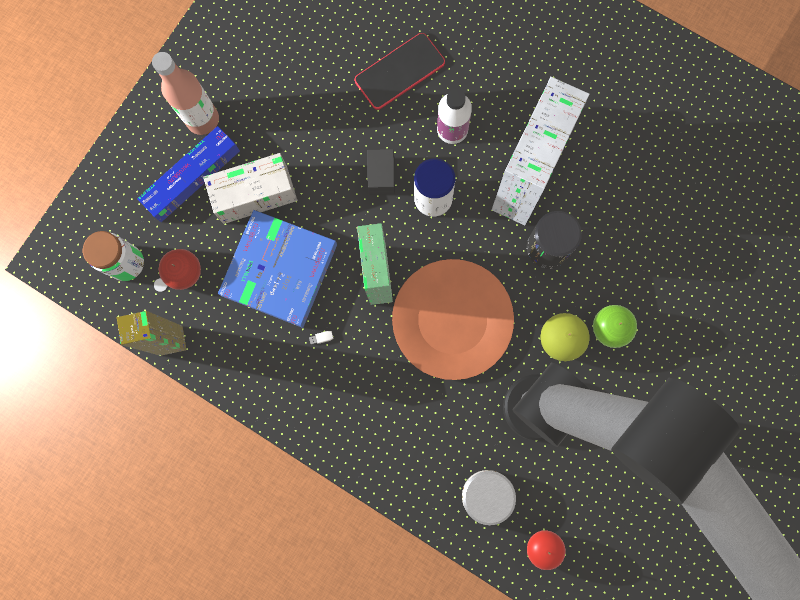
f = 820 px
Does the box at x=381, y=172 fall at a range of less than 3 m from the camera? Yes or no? yes
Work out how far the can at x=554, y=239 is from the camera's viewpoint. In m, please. 1.29
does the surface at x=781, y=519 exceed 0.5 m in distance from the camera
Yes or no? yes
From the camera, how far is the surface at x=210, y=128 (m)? 1.43
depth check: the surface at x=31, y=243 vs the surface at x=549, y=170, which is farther surface at x=31, y=243
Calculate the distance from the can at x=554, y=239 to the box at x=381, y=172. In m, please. 0.31
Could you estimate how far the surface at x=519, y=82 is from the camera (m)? 1.45
